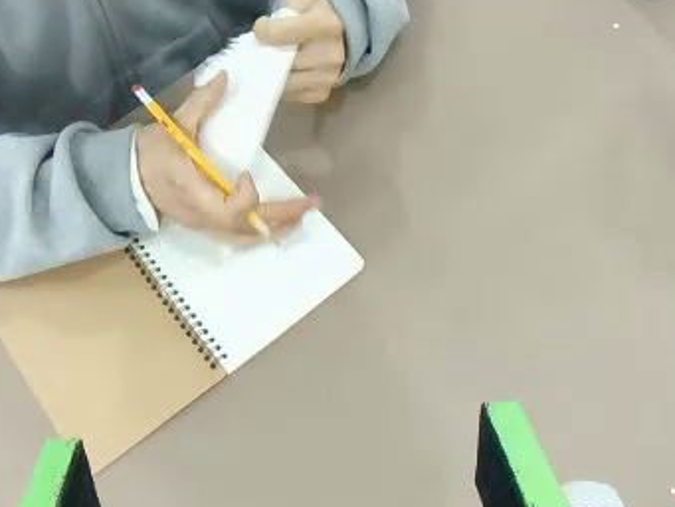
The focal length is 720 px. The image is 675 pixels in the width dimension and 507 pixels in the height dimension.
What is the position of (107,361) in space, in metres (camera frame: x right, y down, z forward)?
(-0.183, 0.089, 0.553)

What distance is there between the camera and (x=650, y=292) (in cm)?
56.7

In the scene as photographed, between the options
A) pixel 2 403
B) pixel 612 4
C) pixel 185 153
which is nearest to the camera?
pixel 185 153

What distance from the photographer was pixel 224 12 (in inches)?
27.26

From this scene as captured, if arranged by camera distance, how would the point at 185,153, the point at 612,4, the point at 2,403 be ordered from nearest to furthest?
1. the point at 185,153
2. the point at 2,403
3. the point at 612,4

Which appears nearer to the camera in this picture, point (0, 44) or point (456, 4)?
point (0, 44)

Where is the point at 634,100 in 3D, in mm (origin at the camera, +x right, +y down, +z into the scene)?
(281, -138, 622)

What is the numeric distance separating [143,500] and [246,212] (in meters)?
0.238

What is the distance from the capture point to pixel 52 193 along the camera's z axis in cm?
50.8

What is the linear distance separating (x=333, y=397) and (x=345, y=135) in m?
0.223

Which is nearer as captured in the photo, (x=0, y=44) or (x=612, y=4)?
(x=0, y=44)

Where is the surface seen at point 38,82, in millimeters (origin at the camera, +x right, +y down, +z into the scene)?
(-274, -159, 608)

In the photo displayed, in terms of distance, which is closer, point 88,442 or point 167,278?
point 88,442

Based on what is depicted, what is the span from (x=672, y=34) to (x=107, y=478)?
659mm

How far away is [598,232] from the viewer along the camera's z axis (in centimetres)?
58.3

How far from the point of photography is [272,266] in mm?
577

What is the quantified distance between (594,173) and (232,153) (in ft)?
1.039

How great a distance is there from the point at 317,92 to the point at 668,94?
34.1 centimetres

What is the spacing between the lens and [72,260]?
1.754ft

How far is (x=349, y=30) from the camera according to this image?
0.551 meters

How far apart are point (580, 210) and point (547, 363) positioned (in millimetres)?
134

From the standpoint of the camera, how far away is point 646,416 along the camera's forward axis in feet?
1.760

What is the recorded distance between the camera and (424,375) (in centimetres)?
55.1
